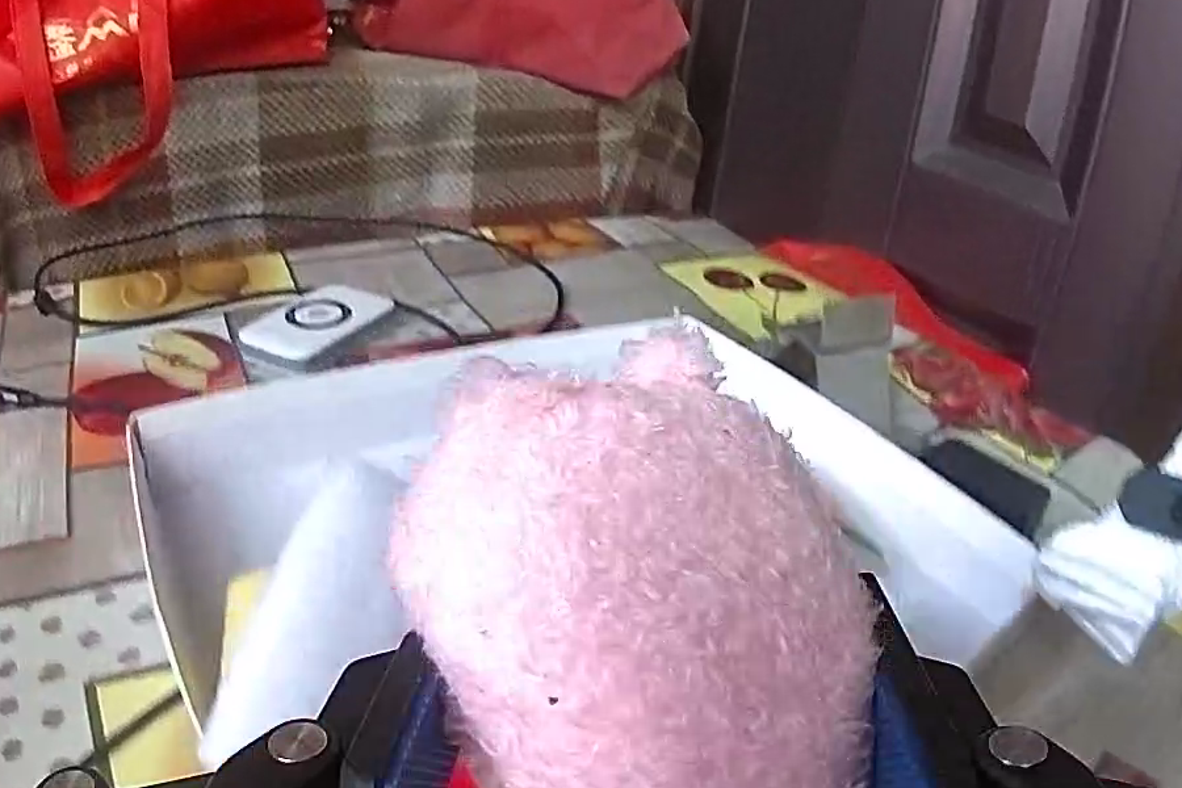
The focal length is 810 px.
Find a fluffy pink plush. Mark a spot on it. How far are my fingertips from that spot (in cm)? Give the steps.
Where the fingertips would meet: pixel (651, 611), depth ≈ 13.1 cm
Fluffy pink plush: pixel (637, 603), depth ≈ 8.8 cm
Ahead = object depth - fingertip depth = 8.8 - 13.1 = -4.3 cm
Right of the fingertips ≈ -0.1 cm
Down from the fingertips ≈ -1.2 cm
Distance = √(ahead² + right² + down²) = √((-4.3)² + (-0.1)² + (-1.2)²) = 4.5 cm
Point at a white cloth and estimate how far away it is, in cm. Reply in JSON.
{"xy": [1105, 573], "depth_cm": 21.2}
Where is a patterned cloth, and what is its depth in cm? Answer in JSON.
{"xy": [368, 134], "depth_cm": 64.8}
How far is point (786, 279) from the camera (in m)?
0.638
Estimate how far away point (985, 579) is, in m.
0.325
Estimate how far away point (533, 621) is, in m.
0.088
